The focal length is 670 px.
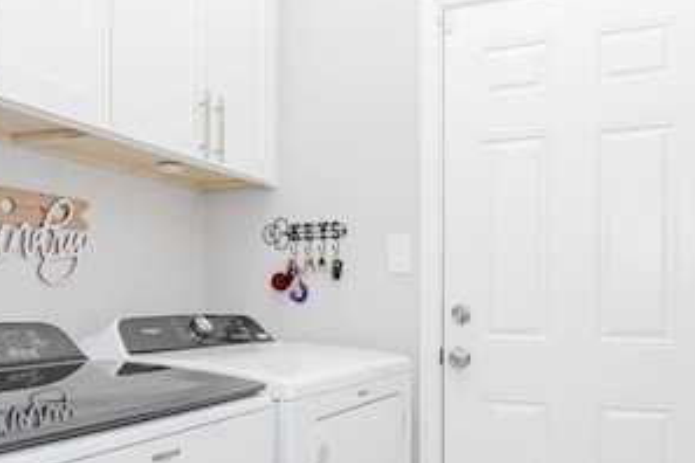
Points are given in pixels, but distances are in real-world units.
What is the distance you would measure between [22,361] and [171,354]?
0.45 m

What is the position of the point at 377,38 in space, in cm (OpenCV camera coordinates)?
(11, -67, 246)

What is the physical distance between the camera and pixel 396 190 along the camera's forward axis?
7.75ft

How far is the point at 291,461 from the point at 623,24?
1639 millimetres

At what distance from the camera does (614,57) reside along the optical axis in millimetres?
2109

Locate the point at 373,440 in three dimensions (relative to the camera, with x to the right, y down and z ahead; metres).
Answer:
(0.08, 0.60, 1.87)

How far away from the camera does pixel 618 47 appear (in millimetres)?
2110

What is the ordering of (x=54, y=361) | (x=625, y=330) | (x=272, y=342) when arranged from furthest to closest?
1. (x=272, y=342)
2. (x=625, y=330)
3. (x=54, y=361)

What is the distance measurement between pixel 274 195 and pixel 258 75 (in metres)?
0.43

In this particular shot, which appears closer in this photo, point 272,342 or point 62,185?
point 62,185

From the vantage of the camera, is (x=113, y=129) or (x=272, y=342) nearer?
(x=113, y=129)

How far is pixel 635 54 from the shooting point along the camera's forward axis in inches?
82.1

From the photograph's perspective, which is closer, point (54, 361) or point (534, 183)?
point (54, 361)

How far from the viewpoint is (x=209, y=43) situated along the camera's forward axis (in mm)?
2165

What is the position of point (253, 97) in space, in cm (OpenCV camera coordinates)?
(-32, -45, 239)

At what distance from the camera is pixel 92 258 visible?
2.13 m

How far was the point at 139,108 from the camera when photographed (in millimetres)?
1856

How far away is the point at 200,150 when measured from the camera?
2.09 meters

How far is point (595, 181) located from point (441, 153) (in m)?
0.52

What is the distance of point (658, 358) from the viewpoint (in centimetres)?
196

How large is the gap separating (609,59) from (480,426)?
4.06 ft

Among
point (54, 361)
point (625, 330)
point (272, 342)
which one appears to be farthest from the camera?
point (272, 342)

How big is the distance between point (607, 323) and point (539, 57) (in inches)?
34.7
